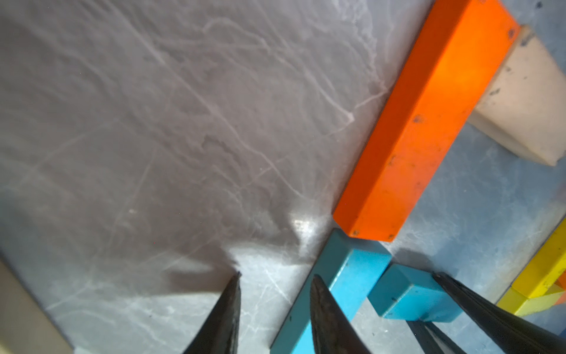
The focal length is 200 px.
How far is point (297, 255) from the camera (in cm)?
10.0
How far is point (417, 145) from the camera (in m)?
0.076
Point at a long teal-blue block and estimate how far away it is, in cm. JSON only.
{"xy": [352, 262], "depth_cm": 9.1}
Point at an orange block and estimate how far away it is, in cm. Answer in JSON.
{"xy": [470, 30], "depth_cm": 6.4}
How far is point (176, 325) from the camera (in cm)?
9.5
